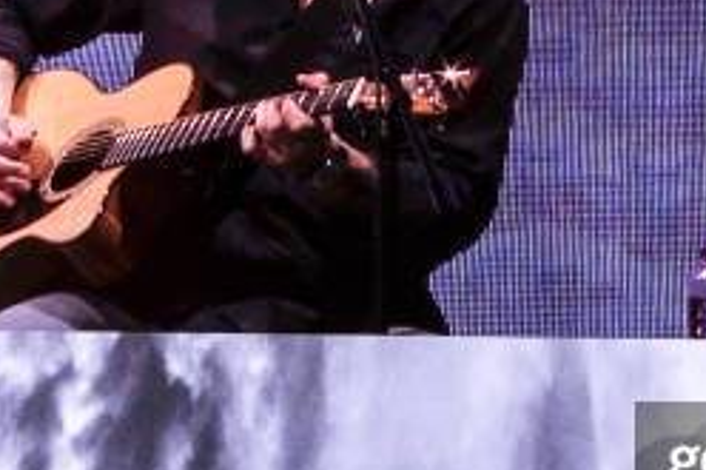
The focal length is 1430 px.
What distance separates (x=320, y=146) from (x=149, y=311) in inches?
23.0

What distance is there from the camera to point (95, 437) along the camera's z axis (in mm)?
3535

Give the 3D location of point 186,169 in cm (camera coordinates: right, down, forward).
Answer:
(-41, -16, 359)

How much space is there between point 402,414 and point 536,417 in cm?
33

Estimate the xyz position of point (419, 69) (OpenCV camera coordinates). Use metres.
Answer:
(0.17, -0.41, 3.57)

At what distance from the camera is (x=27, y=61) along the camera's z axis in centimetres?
383

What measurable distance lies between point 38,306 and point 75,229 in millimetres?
210

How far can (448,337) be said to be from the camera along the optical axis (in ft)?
11.7

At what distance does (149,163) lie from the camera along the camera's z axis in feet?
11.8

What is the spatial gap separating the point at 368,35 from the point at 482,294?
699mm

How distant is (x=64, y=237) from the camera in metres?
3.59

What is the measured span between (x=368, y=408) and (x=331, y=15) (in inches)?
38.6

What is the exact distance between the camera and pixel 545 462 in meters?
3.44

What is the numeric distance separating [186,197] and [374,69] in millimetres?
558

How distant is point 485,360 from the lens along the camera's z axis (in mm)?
3528

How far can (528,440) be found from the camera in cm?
346

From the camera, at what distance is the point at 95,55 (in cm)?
380

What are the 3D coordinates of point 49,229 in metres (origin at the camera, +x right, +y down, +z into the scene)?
(-0.74, -0.01, 3.60)
